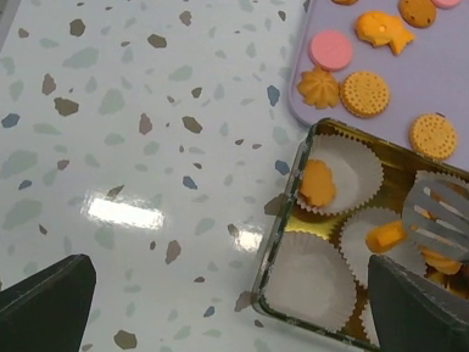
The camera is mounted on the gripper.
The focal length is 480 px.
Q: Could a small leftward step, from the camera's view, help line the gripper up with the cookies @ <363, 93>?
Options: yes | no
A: no
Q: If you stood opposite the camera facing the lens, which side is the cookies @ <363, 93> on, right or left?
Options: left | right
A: left
